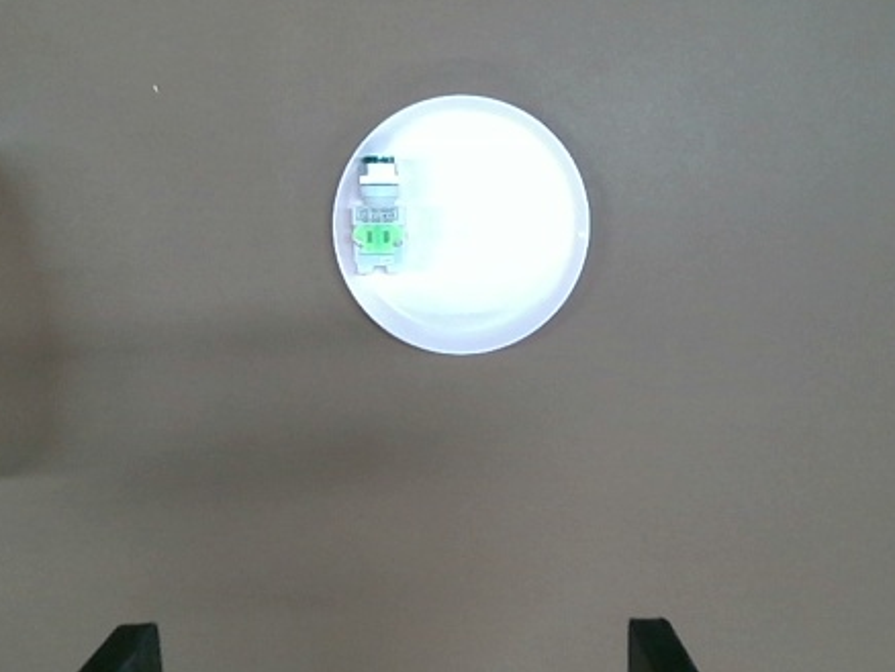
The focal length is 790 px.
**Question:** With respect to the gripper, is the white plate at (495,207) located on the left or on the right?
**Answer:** right

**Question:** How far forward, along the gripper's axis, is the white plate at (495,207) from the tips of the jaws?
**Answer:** ~43 centimeters

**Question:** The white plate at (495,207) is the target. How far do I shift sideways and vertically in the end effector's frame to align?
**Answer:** right: 5 centimeters; up: 11 centimeters

